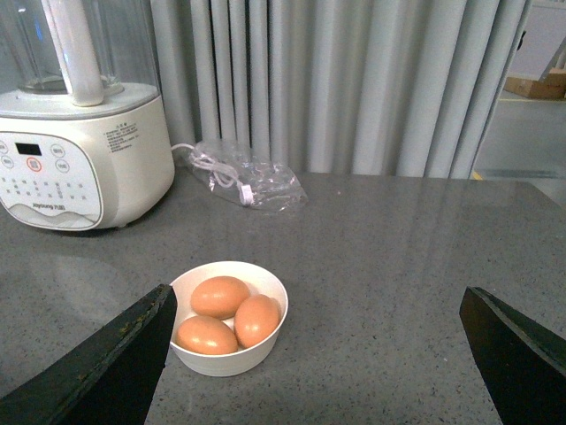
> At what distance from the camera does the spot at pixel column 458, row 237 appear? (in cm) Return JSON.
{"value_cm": 51.3}
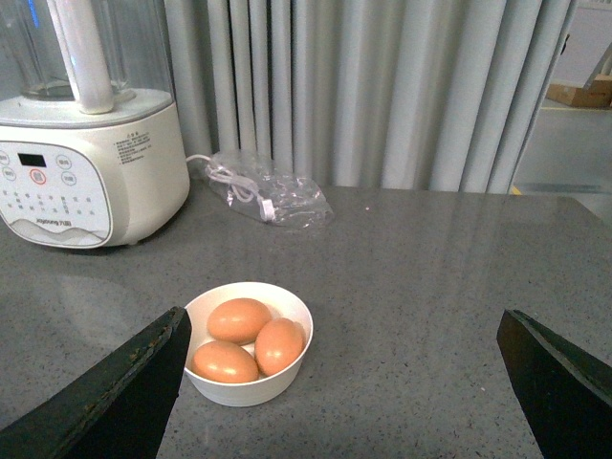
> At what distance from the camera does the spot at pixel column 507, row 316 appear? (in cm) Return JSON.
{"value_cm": 9.8}
